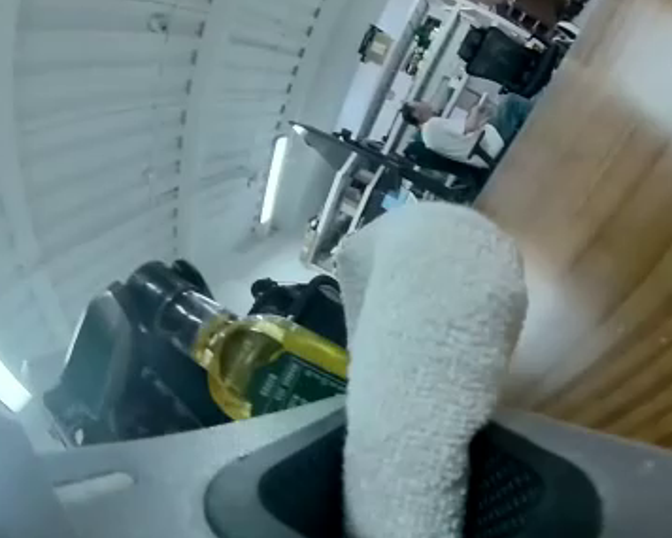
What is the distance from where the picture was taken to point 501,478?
2.67 inches

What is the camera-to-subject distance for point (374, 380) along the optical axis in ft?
0.258

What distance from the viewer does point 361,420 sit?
0.263ft

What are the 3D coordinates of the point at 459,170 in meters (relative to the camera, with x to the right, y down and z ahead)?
(0.932, -0.769, 1.983)

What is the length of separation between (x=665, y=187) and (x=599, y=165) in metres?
0.075

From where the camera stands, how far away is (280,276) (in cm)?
390.9

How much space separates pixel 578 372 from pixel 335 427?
0.365ft

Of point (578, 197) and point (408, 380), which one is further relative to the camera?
point (578, 197)

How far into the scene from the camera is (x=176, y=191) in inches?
107.19

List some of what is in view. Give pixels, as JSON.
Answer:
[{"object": "dark label", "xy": [299, 367]}]

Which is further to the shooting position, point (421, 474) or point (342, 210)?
point (342, 210)

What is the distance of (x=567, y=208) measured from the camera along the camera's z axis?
0.161 meters

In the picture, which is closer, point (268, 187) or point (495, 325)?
point (495, 325)

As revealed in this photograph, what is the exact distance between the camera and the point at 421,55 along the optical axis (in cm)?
248.2

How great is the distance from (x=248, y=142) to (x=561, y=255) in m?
3.625

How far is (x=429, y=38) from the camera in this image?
2.433 meters

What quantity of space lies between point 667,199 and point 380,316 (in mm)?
141

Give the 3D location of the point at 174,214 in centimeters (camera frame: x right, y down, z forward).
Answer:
(-167.3, -53.6, 286.6)
